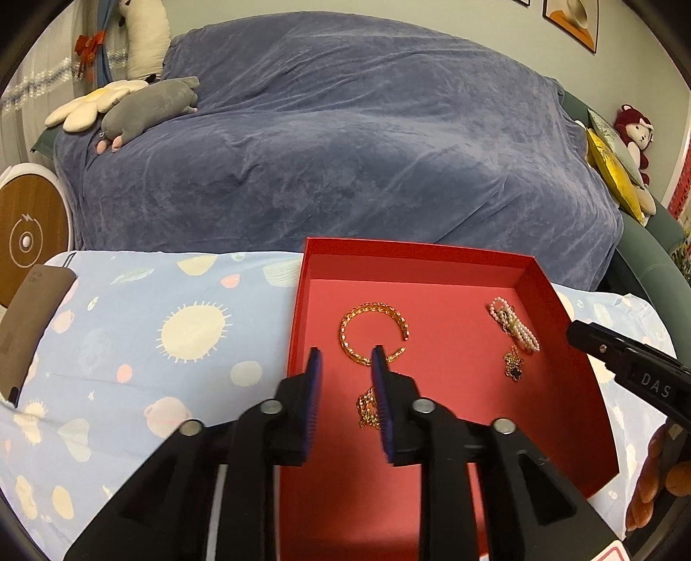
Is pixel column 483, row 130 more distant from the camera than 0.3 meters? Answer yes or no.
Yes

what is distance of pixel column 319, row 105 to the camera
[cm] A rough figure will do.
About 76 centimeters

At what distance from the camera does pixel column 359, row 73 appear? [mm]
About 732 millimeters

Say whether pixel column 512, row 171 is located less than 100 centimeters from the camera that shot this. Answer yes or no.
Yes

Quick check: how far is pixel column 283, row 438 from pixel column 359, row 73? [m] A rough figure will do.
About 1.06 meters

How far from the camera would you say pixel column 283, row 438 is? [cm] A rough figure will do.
About 7 centimeters

